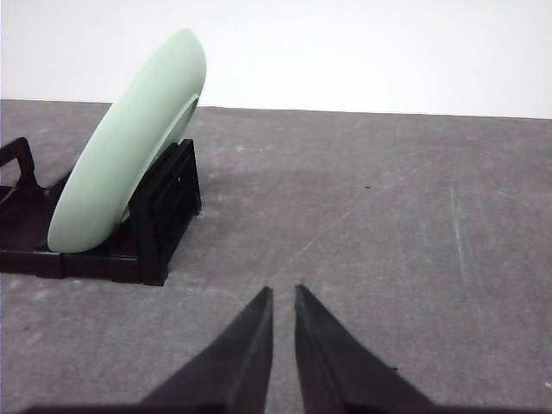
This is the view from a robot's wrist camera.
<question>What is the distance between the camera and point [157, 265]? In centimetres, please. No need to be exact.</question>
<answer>30cm</answer>
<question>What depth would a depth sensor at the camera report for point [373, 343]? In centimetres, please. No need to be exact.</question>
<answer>26cm</answer>
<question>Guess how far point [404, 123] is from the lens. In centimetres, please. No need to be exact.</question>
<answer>65cm</answer>
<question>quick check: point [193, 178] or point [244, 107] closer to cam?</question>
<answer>point [193, 178]</answer>
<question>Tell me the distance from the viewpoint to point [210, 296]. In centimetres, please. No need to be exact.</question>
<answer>30cm</answer>
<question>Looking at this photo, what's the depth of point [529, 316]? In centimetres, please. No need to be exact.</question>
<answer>29cm</answer>
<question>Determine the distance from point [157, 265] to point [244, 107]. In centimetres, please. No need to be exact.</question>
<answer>47cm</answer>
